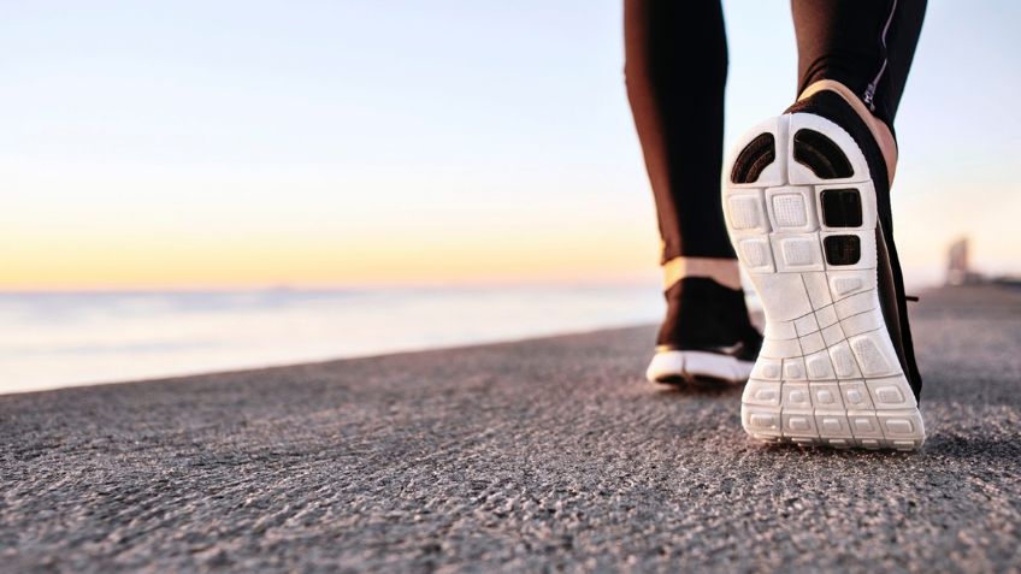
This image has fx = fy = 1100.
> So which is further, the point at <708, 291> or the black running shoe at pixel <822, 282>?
the point at <708, 291>
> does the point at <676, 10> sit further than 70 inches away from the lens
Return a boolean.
false
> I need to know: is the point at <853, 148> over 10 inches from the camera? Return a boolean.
true
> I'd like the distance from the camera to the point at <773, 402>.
30.9 inches
